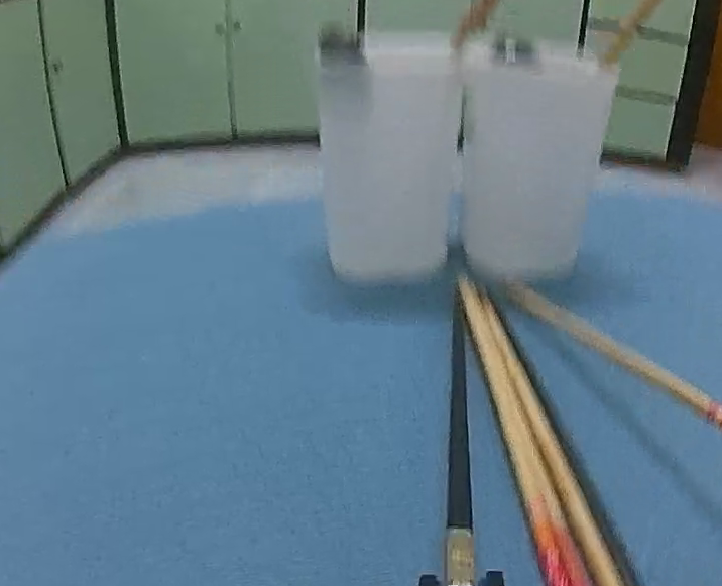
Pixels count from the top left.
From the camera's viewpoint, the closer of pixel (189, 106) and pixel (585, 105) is pixel (585, 105).
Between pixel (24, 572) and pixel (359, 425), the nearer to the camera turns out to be pixel (24, 572).
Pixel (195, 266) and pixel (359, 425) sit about 17.1 cm from each other.
